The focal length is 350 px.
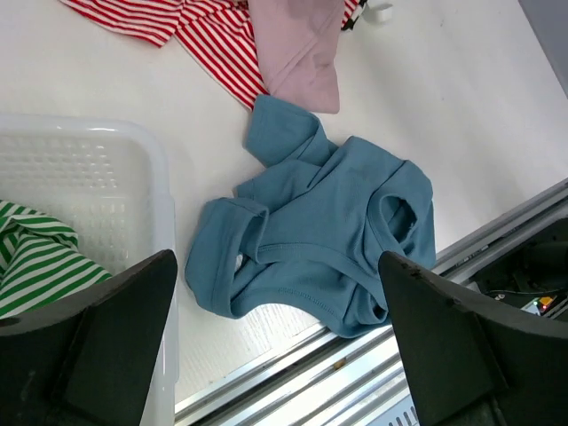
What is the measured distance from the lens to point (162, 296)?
0.438 feet

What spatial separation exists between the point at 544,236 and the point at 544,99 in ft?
0.764

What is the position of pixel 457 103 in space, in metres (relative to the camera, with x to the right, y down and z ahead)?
(0.252, -0.165, 0.503)

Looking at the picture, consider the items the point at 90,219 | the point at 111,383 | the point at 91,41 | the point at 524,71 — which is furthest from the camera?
the point at 524,71

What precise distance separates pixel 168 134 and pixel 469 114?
0.424m

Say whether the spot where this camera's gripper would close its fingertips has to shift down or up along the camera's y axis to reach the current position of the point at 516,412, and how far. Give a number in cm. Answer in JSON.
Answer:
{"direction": "down", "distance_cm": 2.0}

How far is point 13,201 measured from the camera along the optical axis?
33.0 centimetres

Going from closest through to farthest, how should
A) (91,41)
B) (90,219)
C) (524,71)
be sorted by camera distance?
(90,219), (91,41), (524,71)

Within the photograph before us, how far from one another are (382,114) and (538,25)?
1.238 feet

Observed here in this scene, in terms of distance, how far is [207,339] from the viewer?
36.0cm

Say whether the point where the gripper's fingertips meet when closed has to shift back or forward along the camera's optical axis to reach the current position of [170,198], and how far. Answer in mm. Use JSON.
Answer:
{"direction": "forward", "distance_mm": 124}

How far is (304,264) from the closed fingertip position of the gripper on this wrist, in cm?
23.7

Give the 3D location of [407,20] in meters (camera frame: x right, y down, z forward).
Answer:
(0.180, -0.287, 0.503)

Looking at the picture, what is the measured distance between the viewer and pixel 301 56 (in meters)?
0.408

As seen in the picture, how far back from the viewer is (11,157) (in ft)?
0.916

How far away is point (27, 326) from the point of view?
0.230 feet

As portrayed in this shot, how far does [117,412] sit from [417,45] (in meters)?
0.560

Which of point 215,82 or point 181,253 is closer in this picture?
point 181,253

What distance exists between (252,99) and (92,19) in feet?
0.640

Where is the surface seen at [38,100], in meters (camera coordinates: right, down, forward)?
(-0.255, -0.120, 0.354)

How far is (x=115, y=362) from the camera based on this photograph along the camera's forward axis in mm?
96

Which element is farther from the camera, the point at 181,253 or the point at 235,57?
the point at 235,57

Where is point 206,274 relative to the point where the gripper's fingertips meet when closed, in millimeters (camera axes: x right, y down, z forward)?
(-76, 39, 194)

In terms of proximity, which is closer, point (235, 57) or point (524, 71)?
point (235, 57)

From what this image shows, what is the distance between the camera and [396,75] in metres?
0.481

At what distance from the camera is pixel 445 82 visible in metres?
0.503

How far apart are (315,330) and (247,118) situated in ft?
0.851
